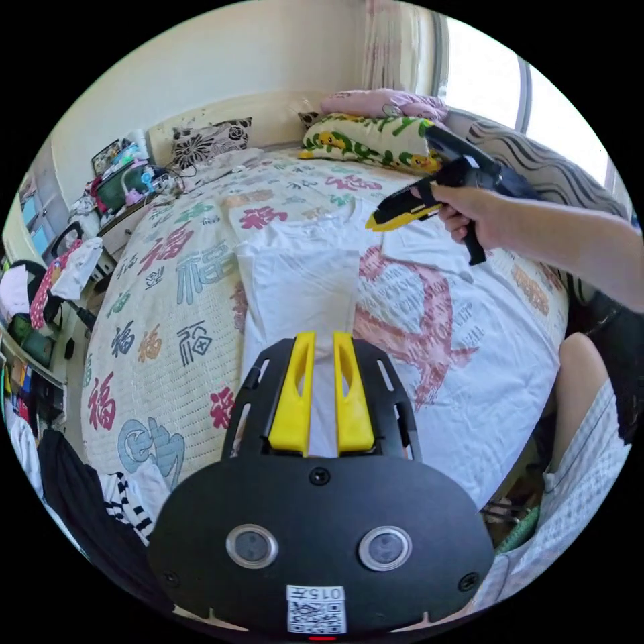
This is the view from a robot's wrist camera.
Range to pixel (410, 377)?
Roughly 22.9 cm
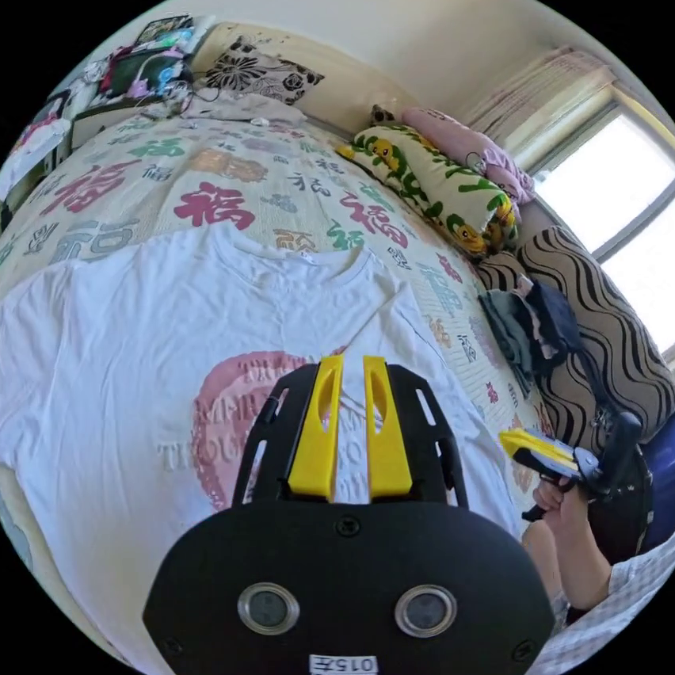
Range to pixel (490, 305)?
Roughly 67.9 cm
